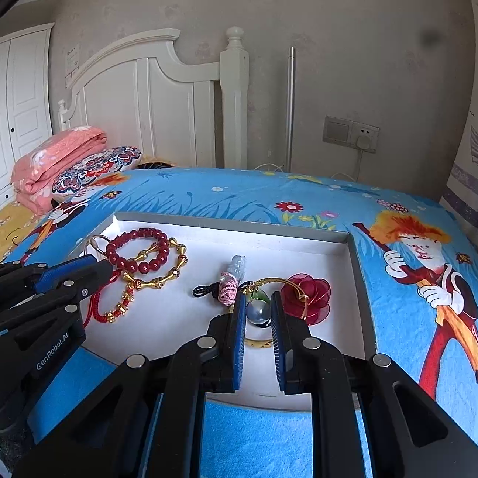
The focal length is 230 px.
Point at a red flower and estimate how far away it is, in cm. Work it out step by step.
Position in the image: (284, 205)
Endpoints: (276, 205), (303, 208)
Size in the image = sqrt((303 - 276)^2 + (208 - 205)^2) = 27 px
Actual size: about 4.1 cm
Distance from the camera = focal length * actual size / size in the image = 230 * 4.1 / 27 = 34.9 cm
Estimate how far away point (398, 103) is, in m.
0.494
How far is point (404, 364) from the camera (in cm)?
13.8
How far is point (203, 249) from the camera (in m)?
0.240
